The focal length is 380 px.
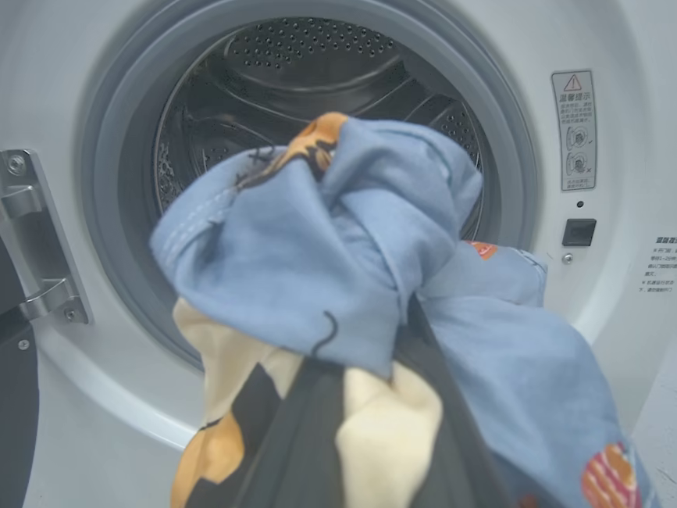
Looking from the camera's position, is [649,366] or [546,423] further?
[649,366]

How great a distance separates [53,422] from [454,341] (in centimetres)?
42.2

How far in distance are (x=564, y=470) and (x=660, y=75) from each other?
0.251 meters

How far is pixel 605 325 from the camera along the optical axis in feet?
0.946

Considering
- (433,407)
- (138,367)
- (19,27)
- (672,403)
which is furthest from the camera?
(672,403)

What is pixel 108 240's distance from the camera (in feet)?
0.984

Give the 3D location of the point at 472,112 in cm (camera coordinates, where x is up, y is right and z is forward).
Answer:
(9.3, 8.7, 24.4)

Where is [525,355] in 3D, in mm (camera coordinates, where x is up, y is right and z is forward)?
(-24, 44, 87)

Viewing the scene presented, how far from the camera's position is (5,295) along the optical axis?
0.899ft

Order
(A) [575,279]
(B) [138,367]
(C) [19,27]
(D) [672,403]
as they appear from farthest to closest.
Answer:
(D) [672,403], (B) [138,367], (A) [575,279], (C) [19,27]

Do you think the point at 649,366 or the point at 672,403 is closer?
the point at 649,366

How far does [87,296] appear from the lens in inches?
12.88

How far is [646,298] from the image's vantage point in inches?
10.87

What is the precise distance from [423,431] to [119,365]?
36.4 centimetres

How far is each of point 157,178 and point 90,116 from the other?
2.41 inches

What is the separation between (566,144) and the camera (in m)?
0.247

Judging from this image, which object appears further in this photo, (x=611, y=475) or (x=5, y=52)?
(x=5, y=52)

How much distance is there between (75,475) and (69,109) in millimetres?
359

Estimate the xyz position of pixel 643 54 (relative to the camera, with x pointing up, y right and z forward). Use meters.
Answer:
(0.119, 0.180, 0.205)

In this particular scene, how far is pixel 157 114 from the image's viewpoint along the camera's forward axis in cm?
28.1

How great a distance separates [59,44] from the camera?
9.36 inches

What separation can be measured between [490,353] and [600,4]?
0.762 feet

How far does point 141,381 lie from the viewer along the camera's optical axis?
36.7cm
